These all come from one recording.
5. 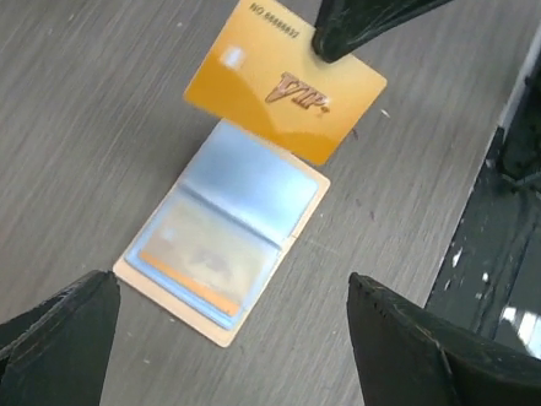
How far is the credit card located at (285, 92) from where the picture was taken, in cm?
approximately 21.7 centimetres
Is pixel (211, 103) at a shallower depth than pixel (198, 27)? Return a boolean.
true
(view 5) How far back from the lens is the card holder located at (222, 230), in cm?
approximately 36.8 centimetres
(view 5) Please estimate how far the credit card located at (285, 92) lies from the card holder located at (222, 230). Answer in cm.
approximately 17.2 centimetres
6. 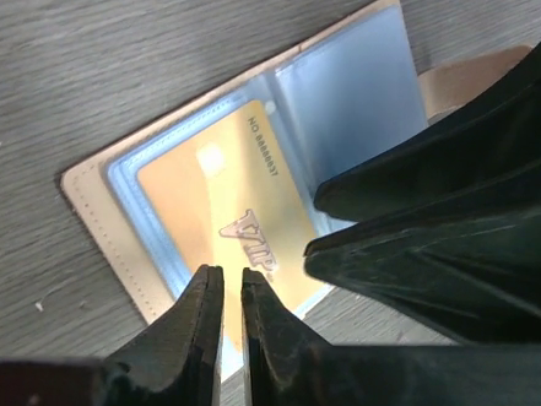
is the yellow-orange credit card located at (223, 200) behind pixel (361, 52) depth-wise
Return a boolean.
false
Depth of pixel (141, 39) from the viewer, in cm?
approximately 15.8 centimetres
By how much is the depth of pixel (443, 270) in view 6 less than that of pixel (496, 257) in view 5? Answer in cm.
25.7 centimetres
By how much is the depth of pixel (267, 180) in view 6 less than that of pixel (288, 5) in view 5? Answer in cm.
24.8 centimetres
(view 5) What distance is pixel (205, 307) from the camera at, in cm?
approximately 35.2 centimetres
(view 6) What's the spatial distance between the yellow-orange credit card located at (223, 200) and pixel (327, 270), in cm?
approximately 4.7 centimetres
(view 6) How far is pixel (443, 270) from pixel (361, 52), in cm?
approximately 10.3 centimetres
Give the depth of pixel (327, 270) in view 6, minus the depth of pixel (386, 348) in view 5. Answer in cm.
5.5 centimetres
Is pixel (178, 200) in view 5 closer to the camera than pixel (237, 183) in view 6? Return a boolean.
false
